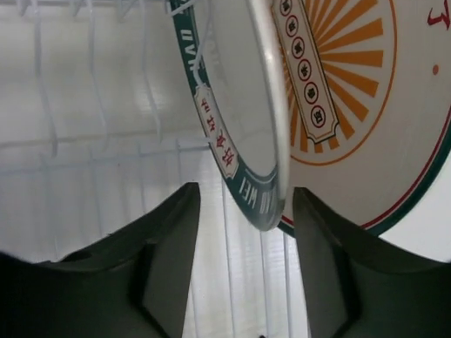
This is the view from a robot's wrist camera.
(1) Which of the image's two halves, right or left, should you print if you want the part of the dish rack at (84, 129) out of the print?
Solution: Right
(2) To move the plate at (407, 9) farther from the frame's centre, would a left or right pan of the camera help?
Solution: Left
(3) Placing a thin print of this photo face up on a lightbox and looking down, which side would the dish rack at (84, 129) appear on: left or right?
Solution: Left
